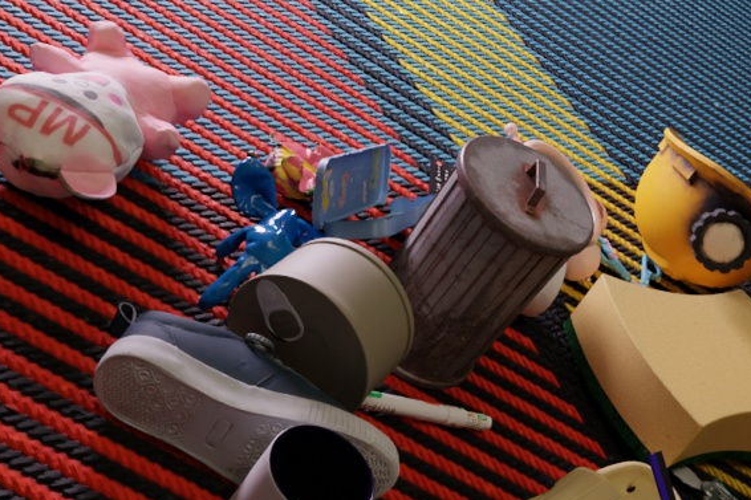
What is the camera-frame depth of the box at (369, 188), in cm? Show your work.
Edge pixels: (312, 197), (432, 197)
Actual size across the line of sight ≈ 11.0 cm
Size in pixels = 432 - 312 = 120 px
Focal length ≈ 1220 px
Distance from the camera = focal length × actual size / size in pixels = 1220 × 11.0 / 120 = 111.8 cm
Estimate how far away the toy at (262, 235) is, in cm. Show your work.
Edge pixels: (198, 306), (312, 225)
Actual size across the line of sight ≈ 11.9 cm
Size in pixels = √((312 - 198)² + (306 - 225)²) = 140 px
Distance from the camera = focal length × actual size / size in pixels = 1220 × 11.9 / 140 = 103.7 cm
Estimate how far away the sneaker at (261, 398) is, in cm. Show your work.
Edge pixels: (111, 325), (397, 480)
Actual size across the line of sight ≈ 23.9 cm
Size in pixels = √((397 - 111)² + (480 - 325)²) = 325 px
Distance from the camera = focal length × actual size / size in pixels = 1220 × 23.9 / 325 = 89.7 cm
